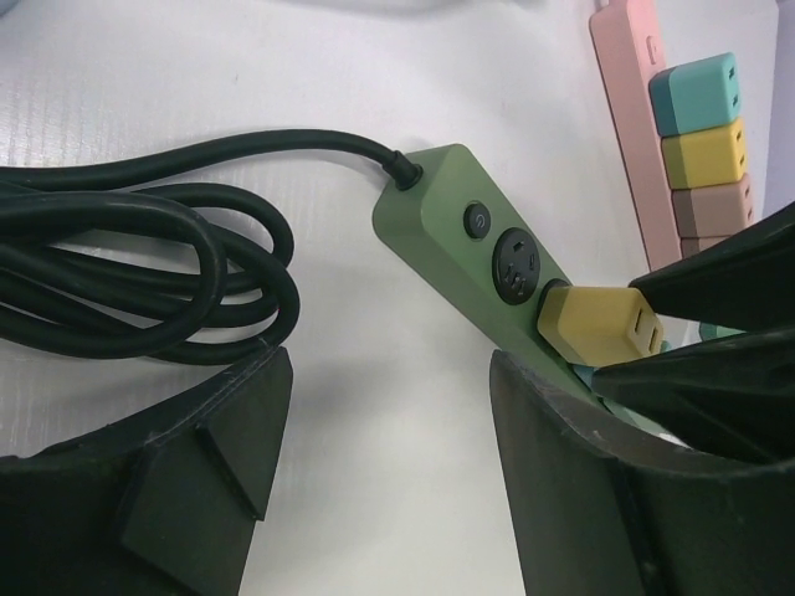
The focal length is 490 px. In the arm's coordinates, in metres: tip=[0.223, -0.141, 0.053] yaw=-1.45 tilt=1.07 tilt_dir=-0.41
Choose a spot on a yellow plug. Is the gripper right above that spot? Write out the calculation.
Yellow plug: pixel (598, 328)
Going straight down, the gripper lands at: (302, 340)
Offset right in the image: about 0.111 m
Offset up in the image: about 0.004 m
Image right, in the arm's axes = (cos(yaw), sin(yaw)) = (cos(-1.45), sin(-1.45)) = (0.121, -0.993)
Image up, in the arm's axes = (-sin(yaw), cos(yaw)) = (0.993, 0.121)
Move = offset right * image right + offset up * image up = 0.111 * (0.121, -0.993) + 0.004 * (0.993, 0.121) = (0.017, -0.110) m
Goal = tip + move = (0.223, -0.141) + (0.017, -0.110) = (0.240, -0.251) m
Length of the move = sqrt(0.017^2 + (-0.110)^2) = 0.111 m
Lined up (within 0.02 m)? 0.111 >= 0.02, so no
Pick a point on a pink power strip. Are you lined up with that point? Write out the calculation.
Pink power strip: pixel (625, 30)
Going straight down, the gripper lands at: (302, 340)
Offset right in the image: about 0.225 m
Offset up in the image: about 0.190 m
Image right, in the arm's axes = (cos(yaw), sin(yaw)) = (cos(-1.45), sin(-1.45)) = (0.121, -0.993)
Image up, in the arm's axes = (-sin(yaw), cos(yaw)) = (0.993, 0.121)
Move = offset right * image right + offset up * image up = 0.225 * (0.121, -0.993) + 0.190 * (0.993, 0.121) = (0.216, -0.200) m
Goal = tip + move = (0.223, -0.141) + (0.216, -0.200) = (0.439, -0.341) m
Length of the move = sqrt(0.216^2 + (-0.200)^2) = 0.294 m
Lined up (within 0.02 m)? 0.294 >= 0.02, so no
